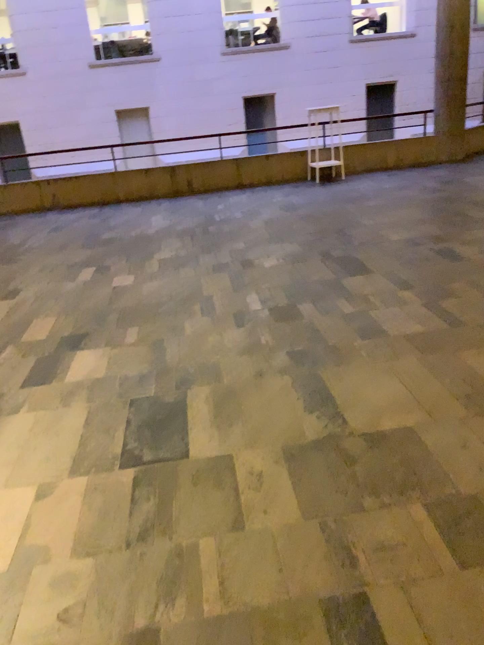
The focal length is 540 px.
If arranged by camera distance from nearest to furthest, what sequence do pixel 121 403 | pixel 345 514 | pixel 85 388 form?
pixel 345 514, pixel 121 403, pixel 85 388

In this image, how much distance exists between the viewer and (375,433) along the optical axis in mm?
2303

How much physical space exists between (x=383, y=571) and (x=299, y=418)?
2.97 feet

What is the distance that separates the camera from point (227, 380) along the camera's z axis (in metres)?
2.88

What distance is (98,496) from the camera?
2.08 m

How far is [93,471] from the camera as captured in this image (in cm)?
224

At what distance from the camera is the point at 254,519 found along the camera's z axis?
1.89 metres

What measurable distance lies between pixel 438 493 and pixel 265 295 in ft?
7.92

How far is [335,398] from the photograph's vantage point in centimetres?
260

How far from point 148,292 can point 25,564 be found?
9.51 ft

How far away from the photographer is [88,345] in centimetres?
358

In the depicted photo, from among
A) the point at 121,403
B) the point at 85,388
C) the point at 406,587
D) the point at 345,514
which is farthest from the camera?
the point at 85,388

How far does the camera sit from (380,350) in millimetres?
3012

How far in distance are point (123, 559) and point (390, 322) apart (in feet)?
7.23

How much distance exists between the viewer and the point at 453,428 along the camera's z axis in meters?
2.26

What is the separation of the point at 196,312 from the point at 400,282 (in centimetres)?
155

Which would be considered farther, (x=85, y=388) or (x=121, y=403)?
(x=85, y=388)

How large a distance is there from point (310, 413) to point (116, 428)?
92 centimetres

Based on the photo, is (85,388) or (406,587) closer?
(406,587)

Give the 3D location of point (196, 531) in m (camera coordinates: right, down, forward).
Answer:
(-0.15, 0.75, 1.86)

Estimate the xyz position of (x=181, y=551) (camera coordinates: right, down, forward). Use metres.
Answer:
(-0.20, 0.78, 1.78)

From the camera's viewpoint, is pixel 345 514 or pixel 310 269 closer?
pixel 345 514

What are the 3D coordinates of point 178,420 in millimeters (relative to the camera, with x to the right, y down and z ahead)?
(-295, 502, 2553)
